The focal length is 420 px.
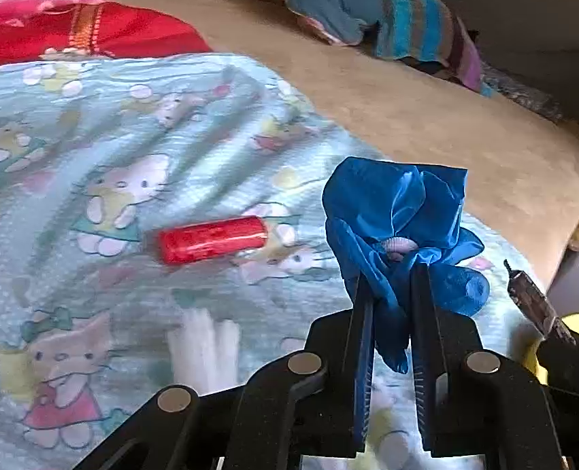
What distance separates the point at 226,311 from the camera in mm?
294

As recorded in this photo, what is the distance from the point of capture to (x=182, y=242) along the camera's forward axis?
1.105ft

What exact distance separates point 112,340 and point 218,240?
0.128m

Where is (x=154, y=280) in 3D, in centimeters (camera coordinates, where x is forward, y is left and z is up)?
(31.2, 10.6, -3.6)

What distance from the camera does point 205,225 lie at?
0.356 m

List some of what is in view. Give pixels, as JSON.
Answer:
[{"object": "pale-blue cartoon-cat blanket", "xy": [13, 174]}]

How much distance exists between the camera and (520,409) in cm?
5.9

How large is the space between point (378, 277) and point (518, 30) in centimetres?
165.1

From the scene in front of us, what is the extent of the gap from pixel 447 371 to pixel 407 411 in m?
0.211

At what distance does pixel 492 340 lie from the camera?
0.337m

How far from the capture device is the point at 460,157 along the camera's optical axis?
0.690 metres

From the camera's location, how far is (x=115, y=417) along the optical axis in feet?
0.706

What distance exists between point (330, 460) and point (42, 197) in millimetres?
289

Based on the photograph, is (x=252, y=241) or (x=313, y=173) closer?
(x=252, y=241)

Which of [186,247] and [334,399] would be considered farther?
[186,247]

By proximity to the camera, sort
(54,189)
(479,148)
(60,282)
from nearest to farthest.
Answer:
(60,282)
(54,189)
(479,148)

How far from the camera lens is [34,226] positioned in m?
0.295

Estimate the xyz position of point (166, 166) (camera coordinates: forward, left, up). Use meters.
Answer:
(0.402, 0.124, 0.065)
